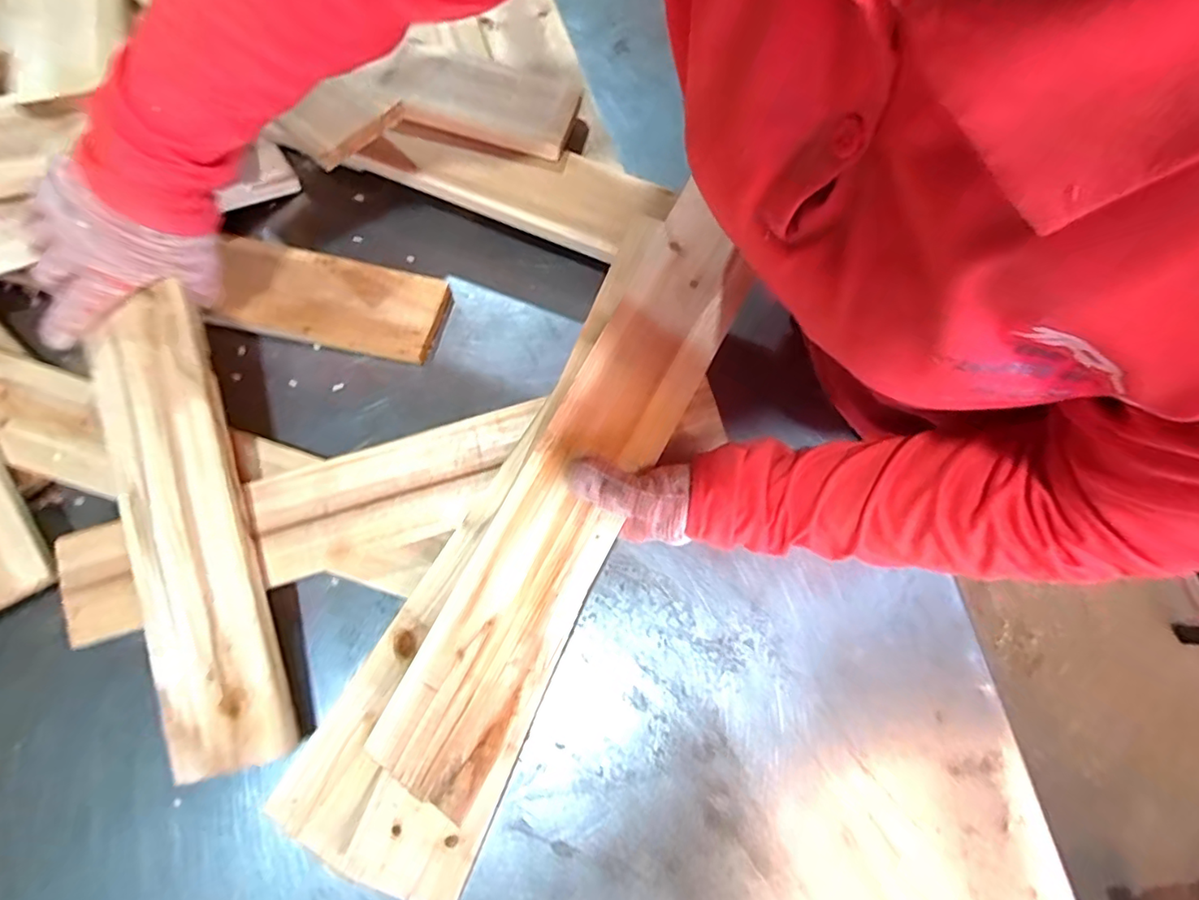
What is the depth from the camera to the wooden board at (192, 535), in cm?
39.3
